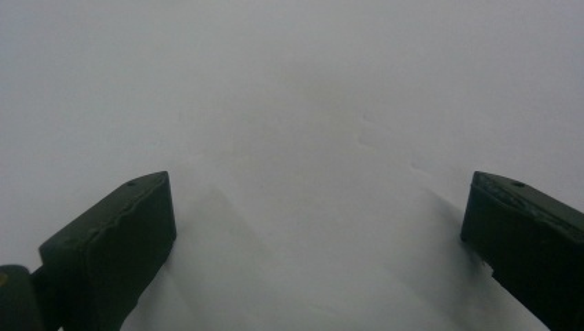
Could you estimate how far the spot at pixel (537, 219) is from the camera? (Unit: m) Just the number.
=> 0.063
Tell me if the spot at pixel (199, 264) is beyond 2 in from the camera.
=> yes
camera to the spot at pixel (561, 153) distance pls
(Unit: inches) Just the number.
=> 4.4
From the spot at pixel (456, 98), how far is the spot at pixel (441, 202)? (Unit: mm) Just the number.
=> 48
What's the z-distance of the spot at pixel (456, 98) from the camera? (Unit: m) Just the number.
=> 0.124
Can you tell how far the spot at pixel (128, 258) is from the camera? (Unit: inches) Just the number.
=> 2.6
